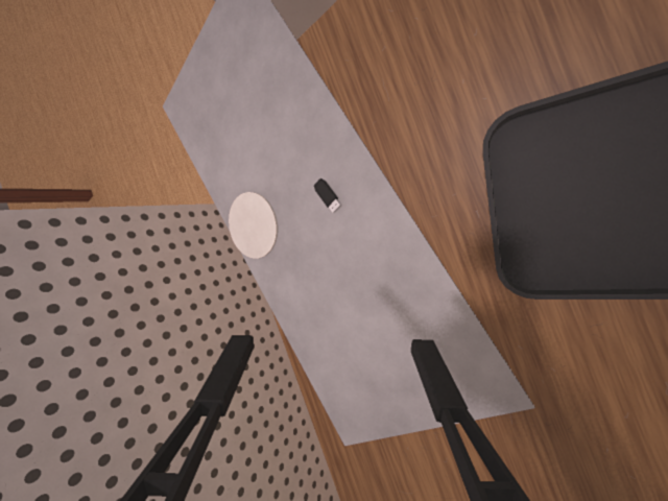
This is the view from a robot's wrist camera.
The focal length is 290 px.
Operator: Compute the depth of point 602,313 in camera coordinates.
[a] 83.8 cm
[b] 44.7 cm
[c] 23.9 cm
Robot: c
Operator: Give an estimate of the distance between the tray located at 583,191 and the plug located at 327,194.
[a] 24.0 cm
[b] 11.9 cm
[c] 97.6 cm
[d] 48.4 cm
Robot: a
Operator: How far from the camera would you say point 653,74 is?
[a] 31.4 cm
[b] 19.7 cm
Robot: b
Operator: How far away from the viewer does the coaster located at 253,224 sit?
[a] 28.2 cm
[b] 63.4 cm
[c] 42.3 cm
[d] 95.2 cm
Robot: c
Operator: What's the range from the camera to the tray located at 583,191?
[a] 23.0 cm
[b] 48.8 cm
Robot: a
